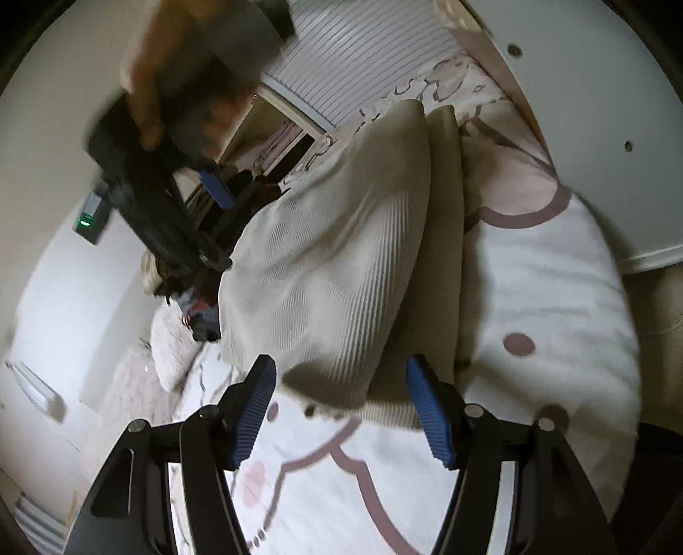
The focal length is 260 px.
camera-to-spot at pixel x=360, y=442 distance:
6.4 inches.
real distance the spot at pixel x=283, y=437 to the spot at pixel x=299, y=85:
42.9 inches.
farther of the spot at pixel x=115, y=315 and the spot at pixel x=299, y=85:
The spot at pixel x=115, y=315.
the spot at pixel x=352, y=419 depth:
7.2 inches.
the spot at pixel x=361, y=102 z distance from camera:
30.8 inches.
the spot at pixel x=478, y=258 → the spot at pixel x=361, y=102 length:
36.4 inches.
